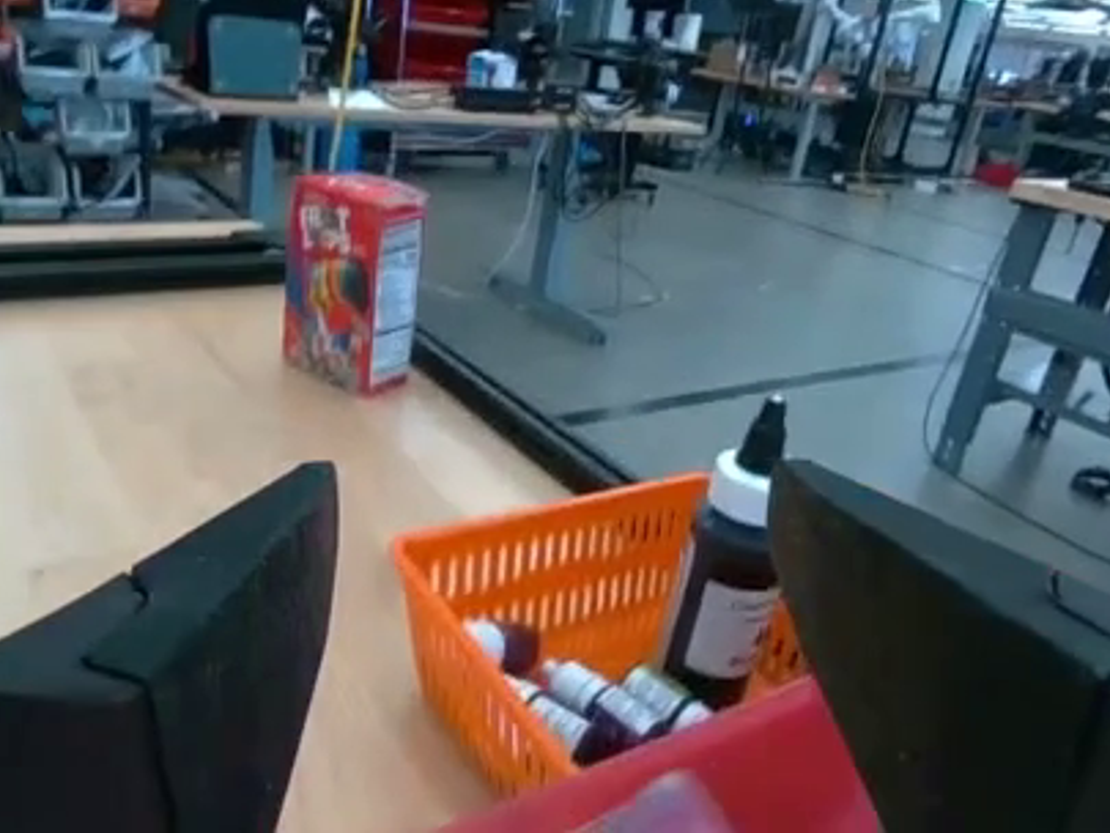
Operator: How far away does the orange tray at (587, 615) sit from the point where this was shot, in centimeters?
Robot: 34.6 cm
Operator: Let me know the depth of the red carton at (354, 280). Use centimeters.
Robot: 51.0 cm
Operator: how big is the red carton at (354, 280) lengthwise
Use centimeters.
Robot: 12.5 cm
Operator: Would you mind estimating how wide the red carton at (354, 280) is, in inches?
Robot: 3.2 in
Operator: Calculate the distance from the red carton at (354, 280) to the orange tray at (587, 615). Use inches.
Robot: 9.6 in
